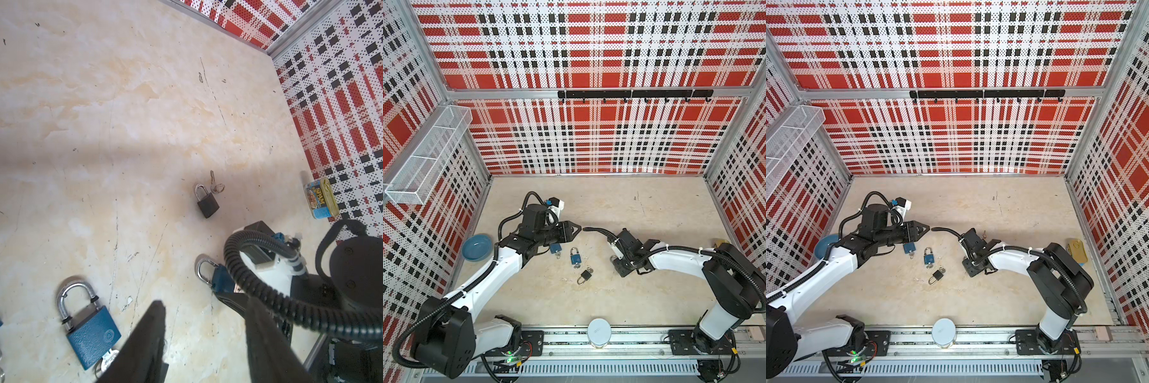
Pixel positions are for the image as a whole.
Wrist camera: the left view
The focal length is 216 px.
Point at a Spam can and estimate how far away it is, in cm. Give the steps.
Pixel: (320, 198)
Endpoints: (308, 203), (334, 195)
Apparent size = sqrt((334 - 308)^2 + (203 - 195)^2) = 27 px
Real size: about 6.9 cm
Depth = focal length * real size / apparent size = 216 * 6.9 / 27 = 55.2 cm
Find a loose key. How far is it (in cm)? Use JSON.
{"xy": [214, 185], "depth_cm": 37.9}
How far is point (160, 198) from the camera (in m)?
0.303
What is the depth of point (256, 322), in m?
0.079
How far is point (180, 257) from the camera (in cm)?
29.8
